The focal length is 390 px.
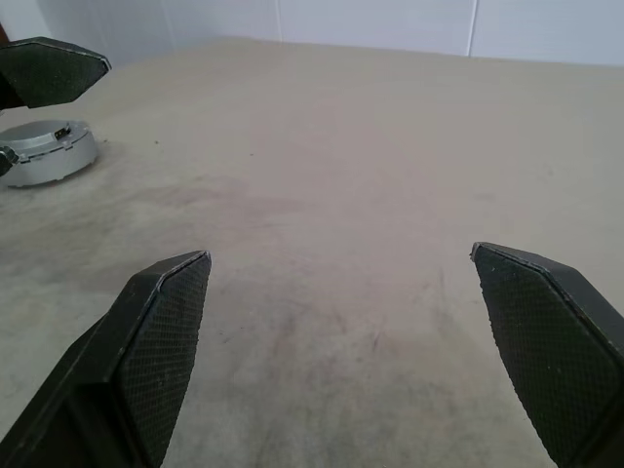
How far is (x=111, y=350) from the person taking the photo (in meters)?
0.061

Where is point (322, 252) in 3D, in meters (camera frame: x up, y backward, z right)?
(-0.011, -0.234, 0.009)

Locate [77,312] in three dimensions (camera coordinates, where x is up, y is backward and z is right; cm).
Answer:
(-4.3, -20.9, -12.6)

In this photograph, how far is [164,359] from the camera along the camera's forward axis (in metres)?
0.072

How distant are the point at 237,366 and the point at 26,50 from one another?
17.0 cm

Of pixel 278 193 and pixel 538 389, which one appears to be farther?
pixel 278 193

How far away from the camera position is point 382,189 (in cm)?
28.6

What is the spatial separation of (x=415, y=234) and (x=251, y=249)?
103 mm

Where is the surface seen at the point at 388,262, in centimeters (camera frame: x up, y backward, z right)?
(-1.7, -22.1, 4.7)

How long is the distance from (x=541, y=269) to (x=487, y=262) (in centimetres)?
1.8

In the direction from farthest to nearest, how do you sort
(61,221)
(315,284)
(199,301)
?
(61,221) → (315,284) → (199,301)

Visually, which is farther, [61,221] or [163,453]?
[61,221]

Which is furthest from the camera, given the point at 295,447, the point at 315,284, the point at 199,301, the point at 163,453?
the point at 315,284

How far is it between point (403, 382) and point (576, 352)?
0.346ft

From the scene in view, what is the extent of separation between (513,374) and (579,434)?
0.066ft

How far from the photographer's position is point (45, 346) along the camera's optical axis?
0.191 meters

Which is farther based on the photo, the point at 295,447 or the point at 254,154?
the point at 254,154

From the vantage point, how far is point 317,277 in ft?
0.709

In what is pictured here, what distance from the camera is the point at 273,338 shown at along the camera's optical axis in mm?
185

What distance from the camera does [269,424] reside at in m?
0.152

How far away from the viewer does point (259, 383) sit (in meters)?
0.167

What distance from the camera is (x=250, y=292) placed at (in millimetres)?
211

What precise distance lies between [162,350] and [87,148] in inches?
14.22
